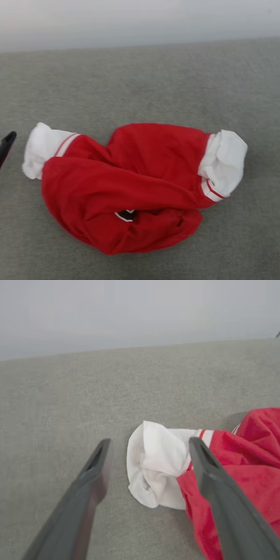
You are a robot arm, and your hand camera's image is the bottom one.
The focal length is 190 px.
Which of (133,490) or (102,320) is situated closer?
(133,490)

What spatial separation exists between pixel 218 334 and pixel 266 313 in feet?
0.563

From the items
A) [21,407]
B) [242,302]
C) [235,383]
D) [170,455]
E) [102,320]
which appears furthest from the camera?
[242,302]

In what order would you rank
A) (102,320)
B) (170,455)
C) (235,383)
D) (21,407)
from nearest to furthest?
(170,455)
(21,407)
(235,383)
(102,320)

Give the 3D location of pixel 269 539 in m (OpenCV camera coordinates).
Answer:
(0.036, 0.034, 0.051)

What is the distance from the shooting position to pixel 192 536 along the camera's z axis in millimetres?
212

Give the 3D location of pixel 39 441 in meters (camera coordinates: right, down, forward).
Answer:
(-0.131, 0.028, 0.258)

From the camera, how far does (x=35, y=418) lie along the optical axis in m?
0.276

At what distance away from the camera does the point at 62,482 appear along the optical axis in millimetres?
232

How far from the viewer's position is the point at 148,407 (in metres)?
0.291

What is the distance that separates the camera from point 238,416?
29.0cm

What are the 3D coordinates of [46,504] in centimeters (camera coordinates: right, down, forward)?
(-10.5, 9.5, 22.0)

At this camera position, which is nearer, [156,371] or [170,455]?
[170,455]

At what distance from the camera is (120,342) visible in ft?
1.603

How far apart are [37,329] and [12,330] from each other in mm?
48

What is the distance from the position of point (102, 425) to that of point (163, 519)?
14.3cm

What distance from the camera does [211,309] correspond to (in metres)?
0.486

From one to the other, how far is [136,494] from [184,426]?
0.116 m

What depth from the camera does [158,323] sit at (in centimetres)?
47.6

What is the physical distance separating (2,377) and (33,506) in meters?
0.222

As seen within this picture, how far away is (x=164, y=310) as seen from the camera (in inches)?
17.72

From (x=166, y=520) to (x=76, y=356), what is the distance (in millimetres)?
310

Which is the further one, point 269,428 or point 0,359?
point 0,359
